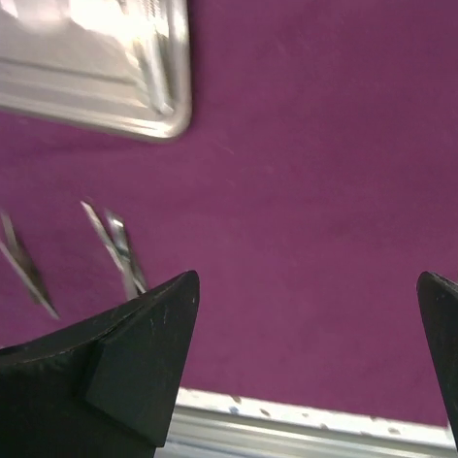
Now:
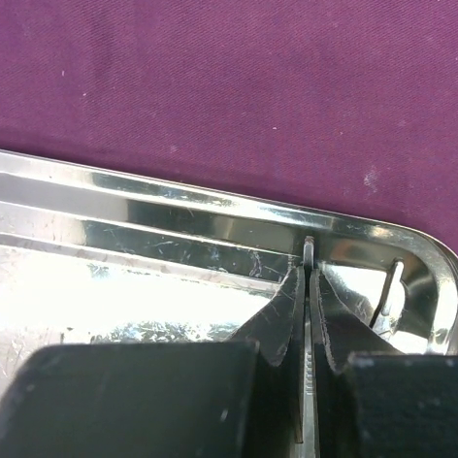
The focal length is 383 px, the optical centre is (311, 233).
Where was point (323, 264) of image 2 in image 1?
out of view
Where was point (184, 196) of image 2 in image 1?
out of view
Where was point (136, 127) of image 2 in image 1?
out of view
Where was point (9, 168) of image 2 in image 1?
out of view
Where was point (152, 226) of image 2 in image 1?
out of view
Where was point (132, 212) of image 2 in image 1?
out of view
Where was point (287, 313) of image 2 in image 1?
on the gripper
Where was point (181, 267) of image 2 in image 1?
out of view
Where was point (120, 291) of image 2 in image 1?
out of view
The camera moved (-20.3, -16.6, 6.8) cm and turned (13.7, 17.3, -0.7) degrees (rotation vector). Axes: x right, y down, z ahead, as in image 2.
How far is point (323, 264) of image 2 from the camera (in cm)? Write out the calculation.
Match in image 1: out of view, so can't triangulate
Depth ≈ 14.6 cm
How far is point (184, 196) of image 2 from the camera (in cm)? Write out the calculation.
Match in image 1: out of view, so can't triangulate
Depth ≈ 13.8 cm
